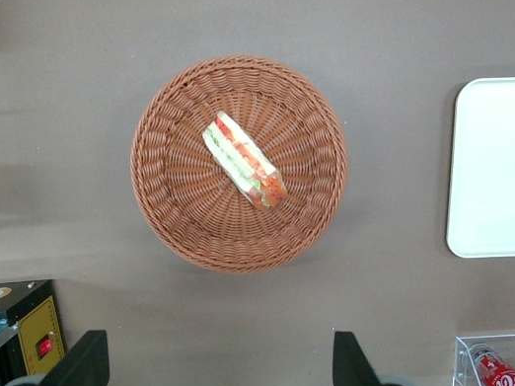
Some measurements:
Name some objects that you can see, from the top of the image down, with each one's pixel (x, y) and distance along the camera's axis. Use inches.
1. wrapped sandwich: [232, 148], 19.4 in
2. brown wicker basket: [186, 199], 22.7 in

